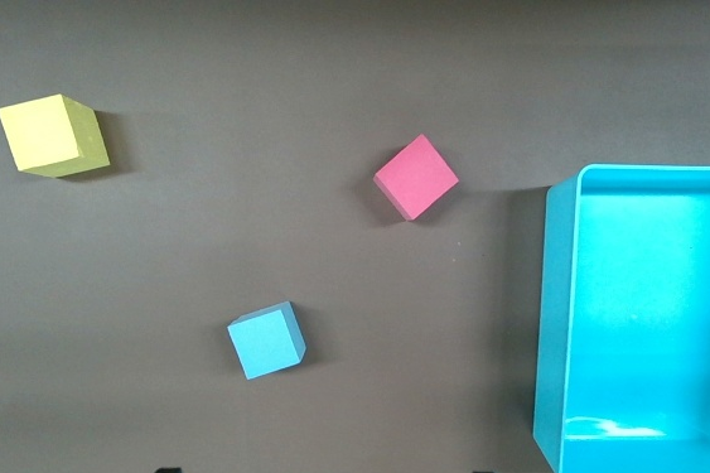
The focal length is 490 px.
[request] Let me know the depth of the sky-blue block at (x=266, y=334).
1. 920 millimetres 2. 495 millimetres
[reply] 2
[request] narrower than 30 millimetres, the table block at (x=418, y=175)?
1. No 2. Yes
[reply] 1
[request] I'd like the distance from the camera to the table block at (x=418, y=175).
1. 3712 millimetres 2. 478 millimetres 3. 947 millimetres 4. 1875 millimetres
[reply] 2
